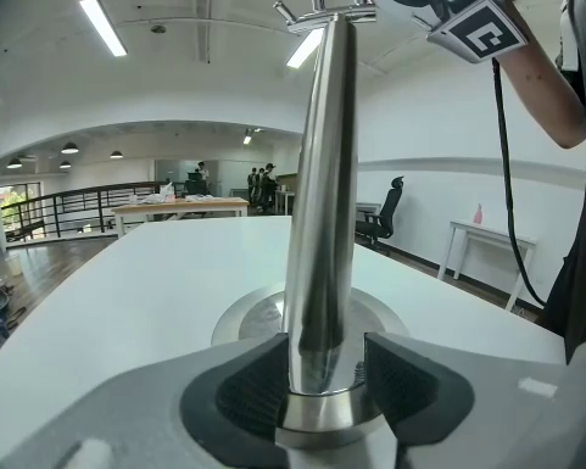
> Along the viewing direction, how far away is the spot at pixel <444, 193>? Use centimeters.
around 182 cm
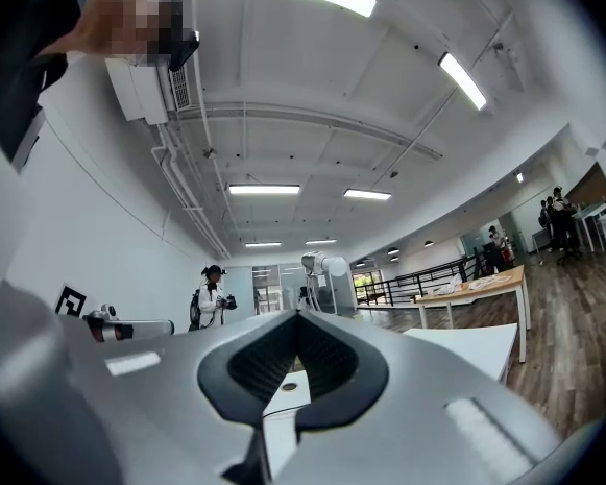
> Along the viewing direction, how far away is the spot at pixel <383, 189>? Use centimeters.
around 403 cm
